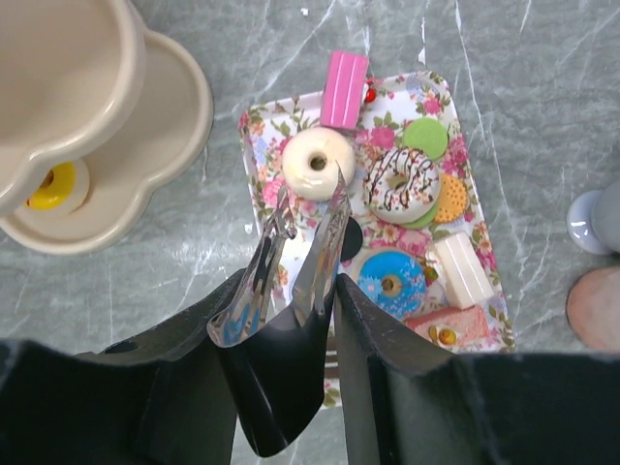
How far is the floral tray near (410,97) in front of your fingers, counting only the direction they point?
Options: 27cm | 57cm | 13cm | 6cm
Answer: 27cm
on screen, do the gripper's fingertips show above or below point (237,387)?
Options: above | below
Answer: above
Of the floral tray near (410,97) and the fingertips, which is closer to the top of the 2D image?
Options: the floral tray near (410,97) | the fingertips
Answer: the floral tray near (410,97)
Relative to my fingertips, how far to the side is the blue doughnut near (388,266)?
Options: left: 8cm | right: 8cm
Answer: right: 8cm
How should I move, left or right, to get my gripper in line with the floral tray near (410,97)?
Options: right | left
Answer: right
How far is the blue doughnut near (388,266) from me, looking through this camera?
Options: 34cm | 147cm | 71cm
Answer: 34cm
